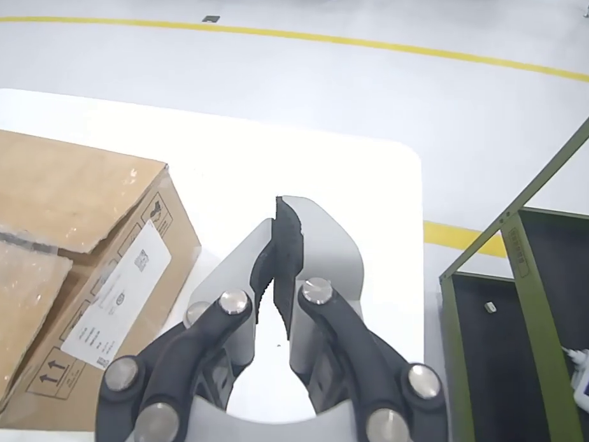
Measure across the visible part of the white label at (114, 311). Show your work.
Real span ≈ 12.8 cm
Endpoints: (81, 360), (163, 241)
Span in the image = √((163 - 81)² + (360 - 241)²) = 145 px
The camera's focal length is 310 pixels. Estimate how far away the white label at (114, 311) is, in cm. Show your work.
Depth = focal length × real span / span in the image = 310 × 12.8 / 145 = 27.4 cm
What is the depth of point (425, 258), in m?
1.089
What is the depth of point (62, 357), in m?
0.227
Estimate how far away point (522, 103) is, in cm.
161.7
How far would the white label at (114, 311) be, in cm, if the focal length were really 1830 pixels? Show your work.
Depth = focal length × real span / span in the image = 1830 × 12.8 / 145 = 161.5 cm
